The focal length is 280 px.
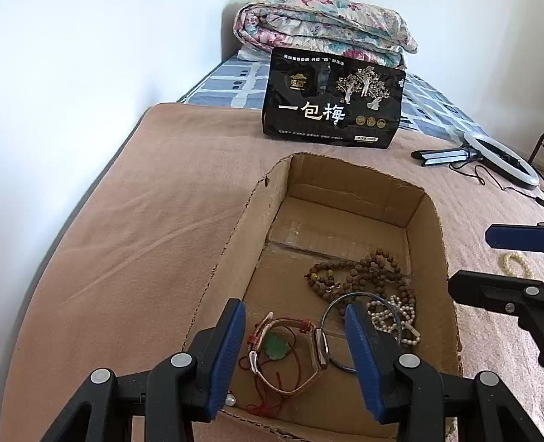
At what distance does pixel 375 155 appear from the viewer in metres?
0.448

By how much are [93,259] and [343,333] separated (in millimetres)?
252

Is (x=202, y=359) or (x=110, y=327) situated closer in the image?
(x=202, y=359)

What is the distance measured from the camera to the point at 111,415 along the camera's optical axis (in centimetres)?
5.2

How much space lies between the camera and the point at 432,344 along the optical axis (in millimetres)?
173

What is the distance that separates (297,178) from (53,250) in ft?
1.002

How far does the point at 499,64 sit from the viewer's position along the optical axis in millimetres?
1136

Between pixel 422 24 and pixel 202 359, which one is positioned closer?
pixel 202 359

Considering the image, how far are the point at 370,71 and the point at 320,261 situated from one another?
0.327m

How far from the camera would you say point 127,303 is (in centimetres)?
21.6

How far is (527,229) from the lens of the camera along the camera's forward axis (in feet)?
0.432

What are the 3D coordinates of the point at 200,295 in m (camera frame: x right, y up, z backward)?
(-0.062, -0.064, -0.230)

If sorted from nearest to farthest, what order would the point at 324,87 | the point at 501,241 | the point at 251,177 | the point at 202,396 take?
the point at 202,396 → the point at 501,241 → the point at 251,177 → the point at 324,87

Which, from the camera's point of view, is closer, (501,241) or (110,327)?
(501,241)

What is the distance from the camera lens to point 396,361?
0.070m

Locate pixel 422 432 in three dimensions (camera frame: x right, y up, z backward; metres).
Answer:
(0.033, -0.047, -0.042)

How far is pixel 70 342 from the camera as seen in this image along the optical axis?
7.09 inches

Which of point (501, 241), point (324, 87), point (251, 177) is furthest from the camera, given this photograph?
point (324, 87)

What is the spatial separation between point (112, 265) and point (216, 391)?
22.4 centimetres

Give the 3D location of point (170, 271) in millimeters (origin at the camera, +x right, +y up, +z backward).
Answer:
(-95, -46, -246)

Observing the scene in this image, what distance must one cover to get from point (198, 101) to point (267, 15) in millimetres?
560

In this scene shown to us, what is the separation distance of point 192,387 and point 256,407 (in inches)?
4.95

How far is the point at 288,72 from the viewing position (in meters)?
0.386
